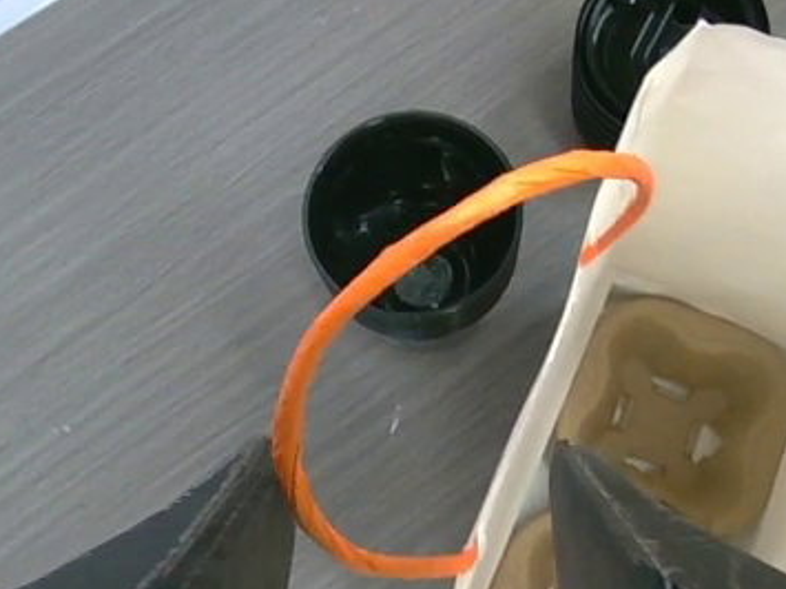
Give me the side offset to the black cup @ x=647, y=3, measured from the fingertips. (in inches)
My estimate is 4.2in right.
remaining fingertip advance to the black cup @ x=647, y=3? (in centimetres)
About 31.4cm, forward only.
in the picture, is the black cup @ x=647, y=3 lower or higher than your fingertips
In the picture, the black cup @ x=647, y=3 appears higher than the fingertips.
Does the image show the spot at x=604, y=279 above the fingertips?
Yes.
